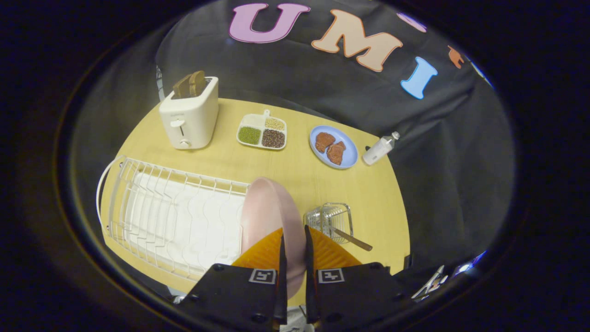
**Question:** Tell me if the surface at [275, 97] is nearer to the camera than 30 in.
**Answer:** Yes

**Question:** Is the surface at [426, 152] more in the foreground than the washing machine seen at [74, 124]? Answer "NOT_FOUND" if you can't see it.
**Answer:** NOT_FOUND

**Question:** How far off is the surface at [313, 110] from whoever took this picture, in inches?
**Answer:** About 27.4 in

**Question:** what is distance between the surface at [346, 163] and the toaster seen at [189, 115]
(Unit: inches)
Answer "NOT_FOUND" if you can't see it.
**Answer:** About 19.6 in

